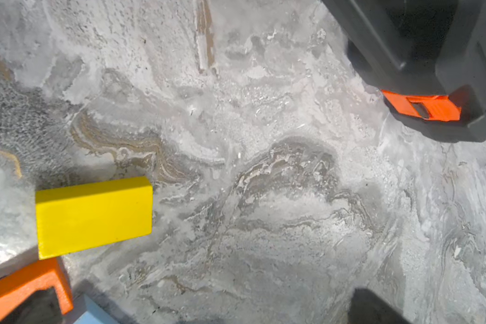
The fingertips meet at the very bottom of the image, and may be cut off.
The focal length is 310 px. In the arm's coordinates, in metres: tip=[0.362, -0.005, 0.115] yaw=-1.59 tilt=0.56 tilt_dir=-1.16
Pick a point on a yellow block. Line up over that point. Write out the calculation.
Yellow block: pixel (96, 214)
Going straight down, the gripper lands at: (124, 196)
Error right in the picture ≈ -0.015 m
Error up in the picture ≈ -0.005 m
Picture right, in the arm's axes = (cos(yaw), sin(yaw)) = (cos(-1.59), sin(-1.59)) = (-0.019, -1.000)
Picture up, in the arm's axes = (-sin(yaw), cos(yaw)) = (1.000, -0.019)
Move = error right × picture right + error up × picture up = -0.015 × (-0.019, -1.000) + (-0.005) × (1.000, -0.019) = (-0.005, 0.015) m
Target = tip + move = (0.362, -0.005) + (-0.005, 0.015) = (0.357, 0.010) m
Distance to move = √((-0.005)² + 0.015²) = 0.016 m
Lined up already (within 0.02 m)? 0.016 < 0.02, so yes
